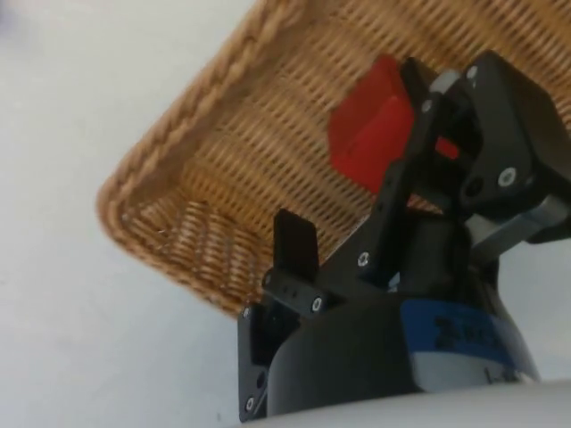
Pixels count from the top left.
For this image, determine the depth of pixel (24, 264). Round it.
about 17 inches

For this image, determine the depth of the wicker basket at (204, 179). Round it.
about 14 inches

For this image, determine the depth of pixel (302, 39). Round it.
about 12 inches

